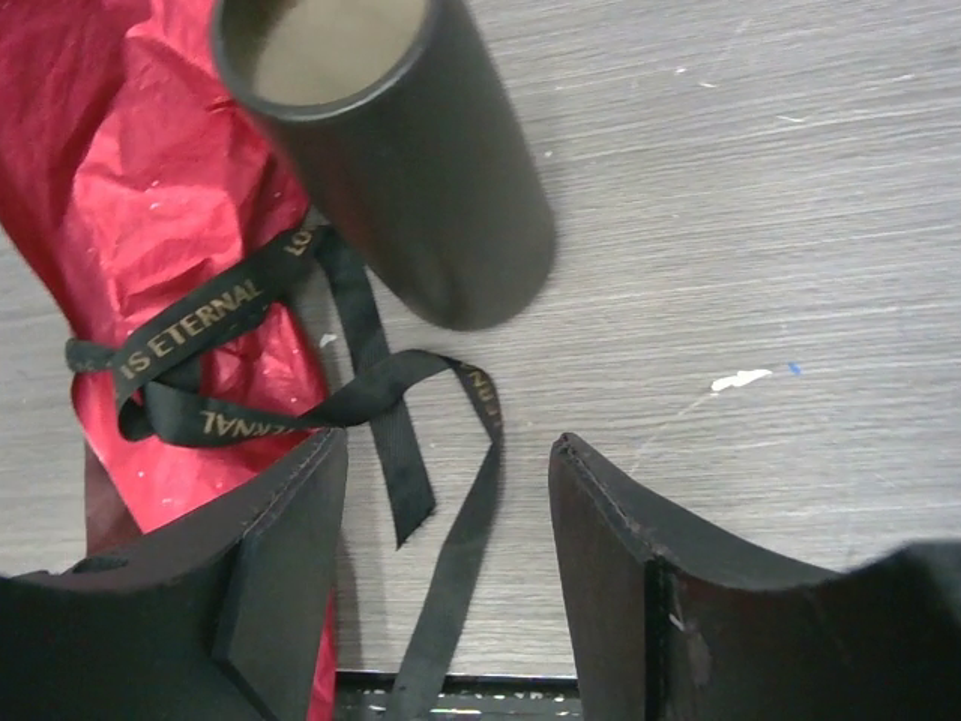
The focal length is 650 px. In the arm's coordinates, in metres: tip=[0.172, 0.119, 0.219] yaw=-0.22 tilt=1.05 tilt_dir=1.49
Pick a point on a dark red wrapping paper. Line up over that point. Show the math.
Dark red wrapping paper: pixel (129, 176)
Spot straight below the gripper: (541, 461)
Gap right in the image ≈ -0.179 m
Gap up in the image ≈ 0.132 m
Image right, in the arm's axes = (cos(yaw), sin(yaw)) = (cos(-0.22), sin(-0.22)) = (0.976, -0.218)
Image up, in the arm's axes = (-sin(yaw), cos(yaw)) = (0.218, 0.976)
Move = gap right × image right + gap up × image up = -0.179 × (0.976, -0.218) + 0.132 × (0.218, 0.976) = (-0.146, 0.168) m
New position = tip + move = (0.172, 0.119) + (-0.146, 0.168) = (0.026, 0.287) m
Distance to move = √((-0.146)² + 0.168²) = 0.223 m
Lined up before moving (within 0.02 m)? 0.223 ≥ 0.02, so no
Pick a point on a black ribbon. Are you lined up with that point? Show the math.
Black ribbon: pixel (165, 412)
Spot straight below the gripper: (541, 461)
Gap right in the image ≈ -0.152 m
Gap up in the image ≈ 0.020 m
Image right, in the arm's axes = (cos(yaw), sin(yaw)) = (cos(-0.22), sin(-0.22)) = (0.976, -0.218)
Image up, in the arm's axes = (-sin(yaw), cos(yaw)) = (0.218, 0.976)
Move = gap right × image right + gap up × image up = -0.152 × (0.976, -0.218) + 0.020 × (0.218, 0.976) = (-0.144, 0.053) m
New position = tip + move = (0.172, 0.119) + (-0.144, 0.053) = (0.028, 0.172) m
Distance to move = √((-0.144)² + 0.053²) = 0.153 m
Lined up (within 0.02 m)? 0.153 ≥ 0.02, so no
